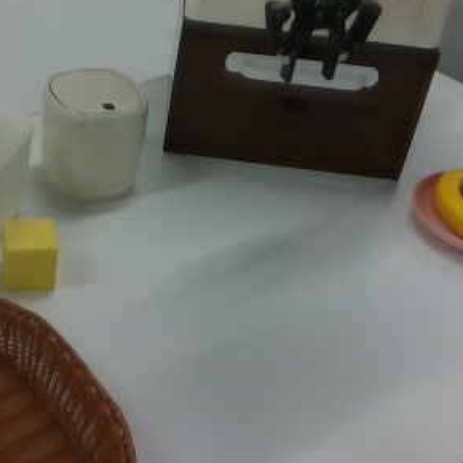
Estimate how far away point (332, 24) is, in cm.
115.2
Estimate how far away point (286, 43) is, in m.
1.161
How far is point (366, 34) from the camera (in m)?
1.169
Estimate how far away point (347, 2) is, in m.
1.136
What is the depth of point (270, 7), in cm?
113.6
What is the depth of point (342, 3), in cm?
113.6
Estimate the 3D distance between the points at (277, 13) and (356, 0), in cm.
9.8
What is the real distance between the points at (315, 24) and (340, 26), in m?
0.033
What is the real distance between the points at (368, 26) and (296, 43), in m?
0.089
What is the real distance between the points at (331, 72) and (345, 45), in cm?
4.2
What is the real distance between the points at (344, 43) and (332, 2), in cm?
6.2
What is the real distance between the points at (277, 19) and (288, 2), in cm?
2.5
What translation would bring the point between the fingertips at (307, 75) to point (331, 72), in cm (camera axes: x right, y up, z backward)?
2.8, 0.3, 0.5
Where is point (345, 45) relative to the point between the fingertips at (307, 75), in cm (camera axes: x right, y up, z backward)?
3.9, 3.3, 3.3
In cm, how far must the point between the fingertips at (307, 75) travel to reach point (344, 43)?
6.1
